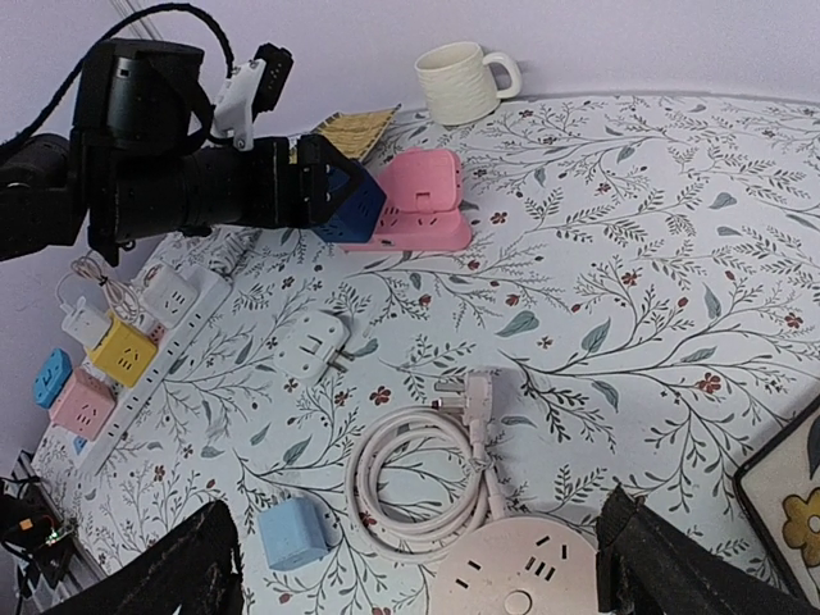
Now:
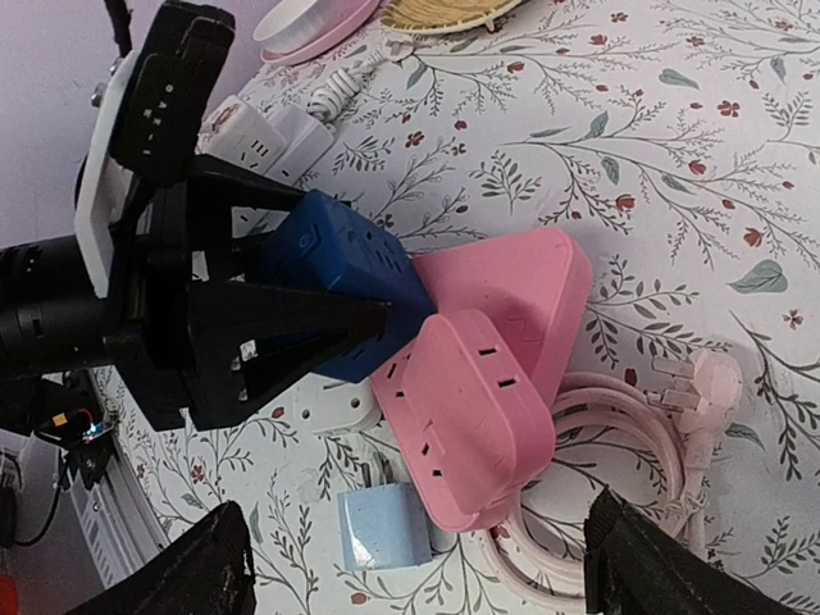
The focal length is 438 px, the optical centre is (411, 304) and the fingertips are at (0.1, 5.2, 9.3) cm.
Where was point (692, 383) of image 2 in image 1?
[465, 393]
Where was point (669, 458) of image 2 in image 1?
[461, 443]
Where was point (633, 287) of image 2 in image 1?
[432, 351]
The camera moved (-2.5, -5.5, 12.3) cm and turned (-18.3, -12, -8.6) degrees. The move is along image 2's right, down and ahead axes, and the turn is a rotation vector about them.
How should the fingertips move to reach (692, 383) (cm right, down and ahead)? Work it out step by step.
In image 1: (465, 393)
Lens distortion: too large to triangulate
Depth ≈ 15.5 cm
Right of the camera ≈ 11.7 cm
Down from the camera ≈ 3.3 cm
From the fingertips = (right, down, depth) - fingertips = (11.7, 3.3, 15.5) - (0.1, 5.2, 9.3) = (11.6, -1.9, 6.2) cm
Between the fingers? no
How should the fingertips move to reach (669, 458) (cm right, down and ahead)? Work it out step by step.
In image 1: (461, 443)
Lens distortion: too large to triangulate
Depth ≈ 15.3 cm
Right of the camera ≈ 10.8 cm
Down from the camera ≈ 6.4 cm
From the fingertips = (right, down, depth) - fingertips = (10.8, 6.4, 15.3) - (0.1, 5.2, 9.3) = (10.7, 1.2, 6.0) cm
Between the fingers? no
